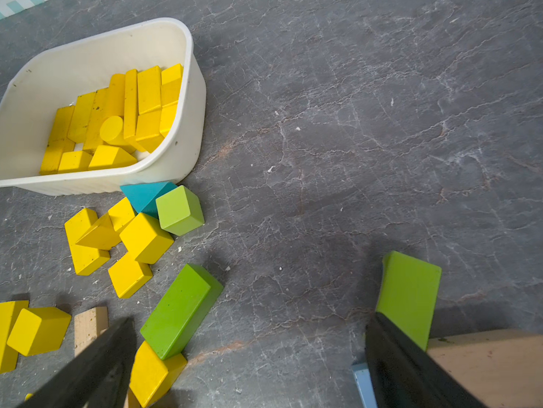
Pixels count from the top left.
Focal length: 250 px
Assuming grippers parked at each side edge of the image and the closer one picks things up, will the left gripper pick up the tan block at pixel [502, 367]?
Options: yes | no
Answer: no
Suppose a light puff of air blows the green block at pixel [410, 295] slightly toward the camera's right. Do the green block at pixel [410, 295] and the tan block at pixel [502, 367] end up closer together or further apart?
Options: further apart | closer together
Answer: closer together
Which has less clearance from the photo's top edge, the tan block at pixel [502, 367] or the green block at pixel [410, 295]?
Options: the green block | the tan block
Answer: the green block
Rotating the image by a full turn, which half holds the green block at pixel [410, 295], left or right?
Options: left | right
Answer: right
